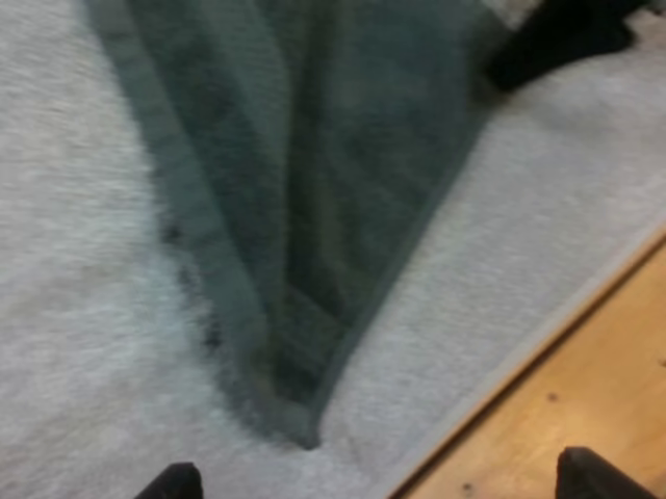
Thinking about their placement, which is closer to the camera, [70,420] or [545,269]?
[70,420]

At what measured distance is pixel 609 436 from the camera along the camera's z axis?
332mm

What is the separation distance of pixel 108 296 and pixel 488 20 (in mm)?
247

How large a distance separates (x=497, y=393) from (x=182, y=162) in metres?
0.188

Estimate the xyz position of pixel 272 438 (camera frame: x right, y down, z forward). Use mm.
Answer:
(-32, 77, 277)

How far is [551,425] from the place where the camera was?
32.2 cm

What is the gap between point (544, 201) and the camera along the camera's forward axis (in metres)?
0.347

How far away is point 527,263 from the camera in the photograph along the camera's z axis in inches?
13.23

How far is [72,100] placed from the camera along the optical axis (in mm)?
272

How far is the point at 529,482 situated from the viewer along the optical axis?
31.2cm

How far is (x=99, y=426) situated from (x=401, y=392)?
0.437 ft

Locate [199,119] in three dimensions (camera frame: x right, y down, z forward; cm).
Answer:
(-6.7, -6.5, 29.1)

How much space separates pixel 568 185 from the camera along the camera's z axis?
35.3 centimetres

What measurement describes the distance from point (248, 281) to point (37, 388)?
93 millimetres

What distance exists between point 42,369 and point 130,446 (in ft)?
0.152

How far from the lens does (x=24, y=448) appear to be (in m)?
0.245

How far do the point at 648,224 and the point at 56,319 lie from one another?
0.312 m

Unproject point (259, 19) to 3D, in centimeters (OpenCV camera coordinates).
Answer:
(-4.2, -11.6, 30.7)

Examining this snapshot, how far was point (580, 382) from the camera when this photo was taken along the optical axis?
33.2 centimetres
